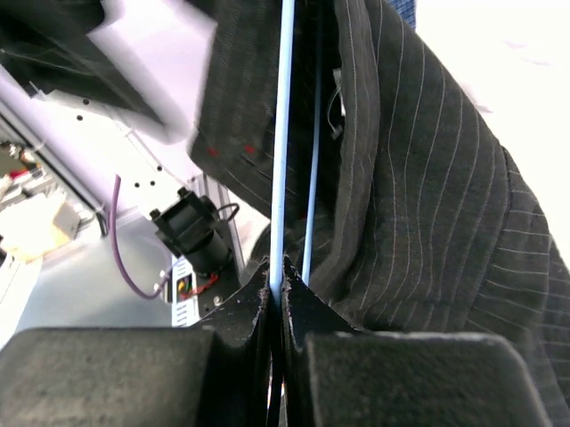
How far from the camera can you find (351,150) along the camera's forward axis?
0.487 ft

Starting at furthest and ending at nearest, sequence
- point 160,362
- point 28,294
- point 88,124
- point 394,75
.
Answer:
point 28,294 → point 88,124 → point 394,75 → point 160,362

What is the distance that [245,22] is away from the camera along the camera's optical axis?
143 mm

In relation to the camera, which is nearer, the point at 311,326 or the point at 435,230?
the point at 311,326

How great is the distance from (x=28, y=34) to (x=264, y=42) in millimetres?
99

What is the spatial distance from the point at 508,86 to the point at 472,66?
0.131 ft

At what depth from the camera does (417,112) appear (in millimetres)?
170

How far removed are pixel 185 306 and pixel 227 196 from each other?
250 mm

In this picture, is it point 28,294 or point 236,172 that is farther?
point 28,294

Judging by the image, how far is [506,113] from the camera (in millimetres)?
348

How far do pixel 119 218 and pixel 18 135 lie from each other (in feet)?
0.83

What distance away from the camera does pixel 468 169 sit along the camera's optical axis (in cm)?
18.0

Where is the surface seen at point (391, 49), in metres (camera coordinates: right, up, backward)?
(0.049, 0.077, -0.160)

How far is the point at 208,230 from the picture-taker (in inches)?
19.53

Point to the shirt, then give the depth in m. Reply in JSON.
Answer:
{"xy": [427, 197], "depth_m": 0.185}

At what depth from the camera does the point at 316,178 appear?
191 millimetres

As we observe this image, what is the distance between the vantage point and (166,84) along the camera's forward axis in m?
0.67

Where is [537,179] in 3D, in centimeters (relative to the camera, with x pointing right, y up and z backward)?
(26.7, 3.9, -36.4)
